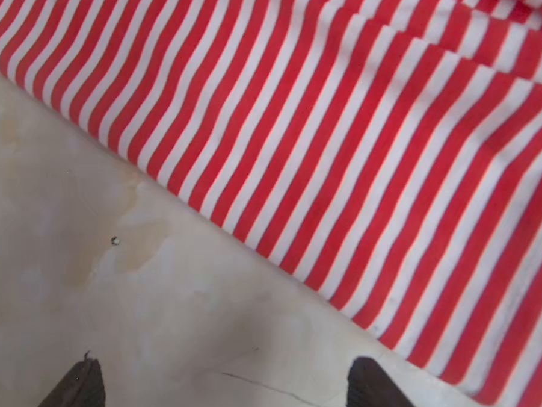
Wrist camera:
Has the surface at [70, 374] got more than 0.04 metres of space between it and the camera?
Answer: yes
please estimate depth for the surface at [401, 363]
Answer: 0.148 metres
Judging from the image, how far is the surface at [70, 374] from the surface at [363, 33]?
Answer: 0.121 metres
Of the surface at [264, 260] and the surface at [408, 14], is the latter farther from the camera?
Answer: no
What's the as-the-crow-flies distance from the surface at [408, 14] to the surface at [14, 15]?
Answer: 0.149 metres
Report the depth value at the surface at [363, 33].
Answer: 0.131 metres
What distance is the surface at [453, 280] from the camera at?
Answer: 0.140 metres
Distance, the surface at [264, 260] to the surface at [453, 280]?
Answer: 0.060 metres
